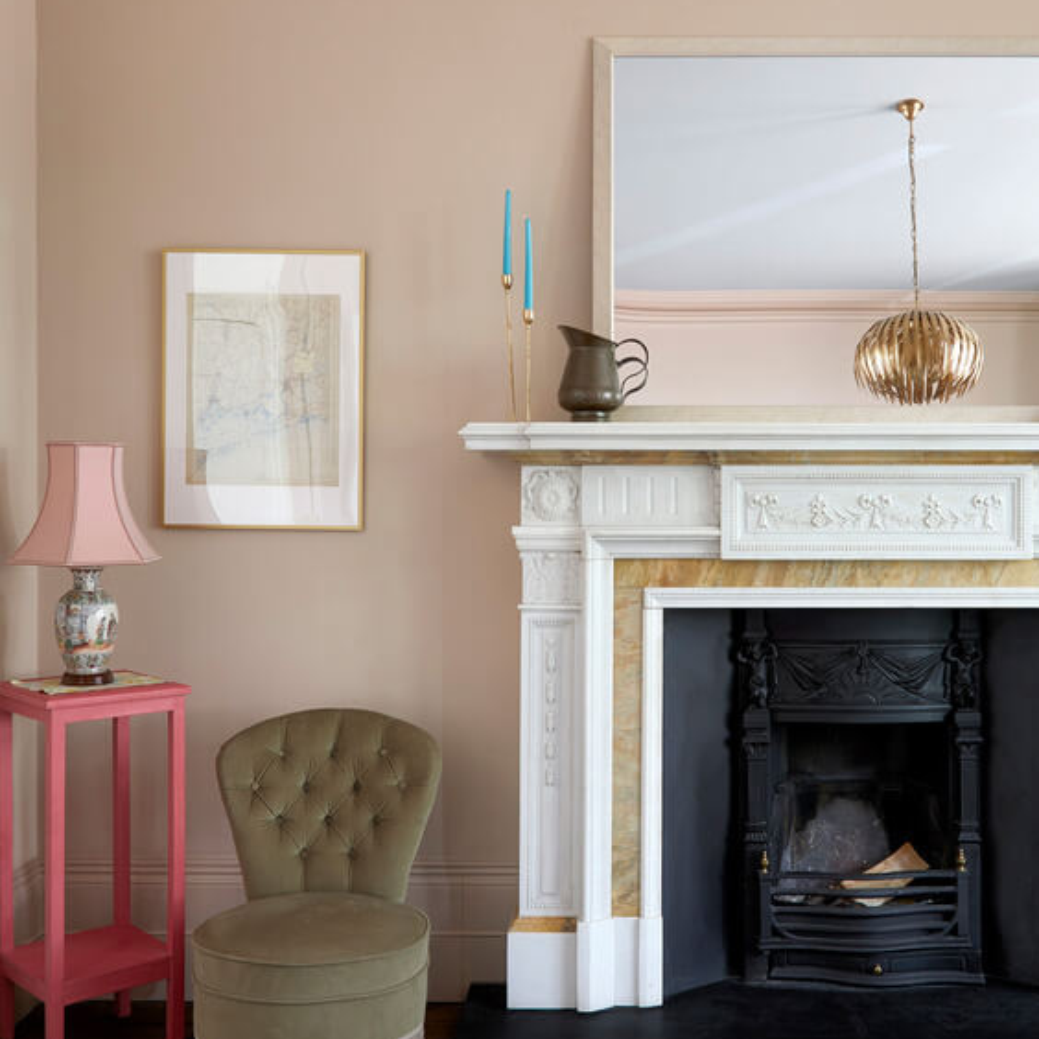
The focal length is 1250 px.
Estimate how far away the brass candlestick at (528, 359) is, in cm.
326.8
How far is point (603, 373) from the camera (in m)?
3.08
